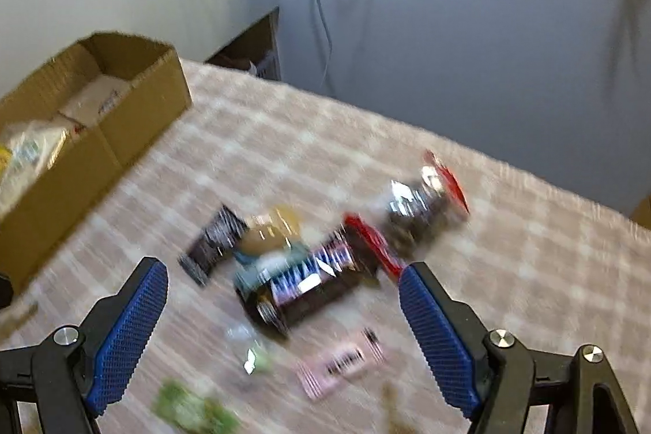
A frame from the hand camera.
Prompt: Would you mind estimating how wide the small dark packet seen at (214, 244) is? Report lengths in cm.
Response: Roughly 2.5cm.

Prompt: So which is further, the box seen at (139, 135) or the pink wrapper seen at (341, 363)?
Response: That's the box.

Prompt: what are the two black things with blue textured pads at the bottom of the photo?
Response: they're the fingers of a gripper.

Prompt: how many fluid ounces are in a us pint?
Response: there are 16 us fluid ounces in a us pint.

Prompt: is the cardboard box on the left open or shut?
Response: open

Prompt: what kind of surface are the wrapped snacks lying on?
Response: a beige checked cloth

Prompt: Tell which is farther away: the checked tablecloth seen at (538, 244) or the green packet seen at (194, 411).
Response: The checked tablecloth is farther.

